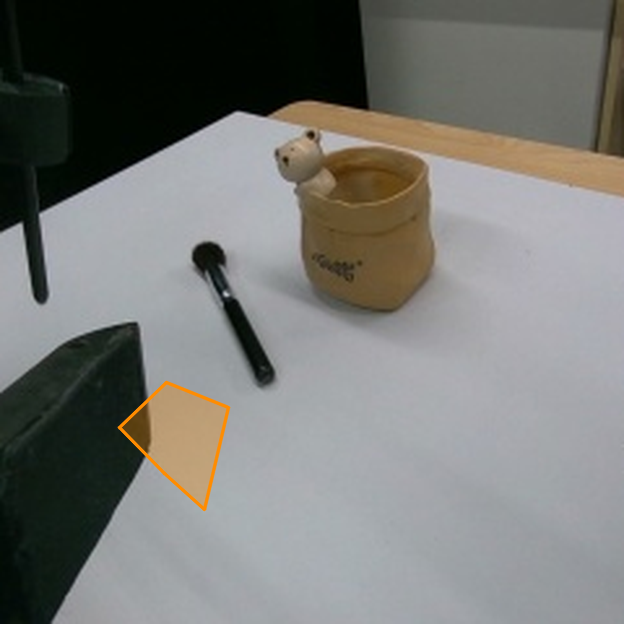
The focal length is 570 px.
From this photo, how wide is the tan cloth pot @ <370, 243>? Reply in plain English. Roughly 7.5 centimeters.
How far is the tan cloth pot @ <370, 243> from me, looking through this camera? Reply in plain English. 31.5 centimeters.
